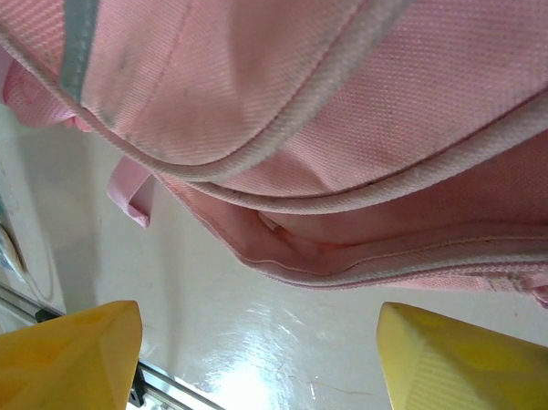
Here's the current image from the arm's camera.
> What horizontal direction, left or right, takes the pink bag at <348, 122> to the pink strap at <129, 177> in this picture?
Left
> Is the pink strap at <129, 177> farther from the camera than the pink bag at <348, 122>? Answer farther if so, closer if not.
Farther
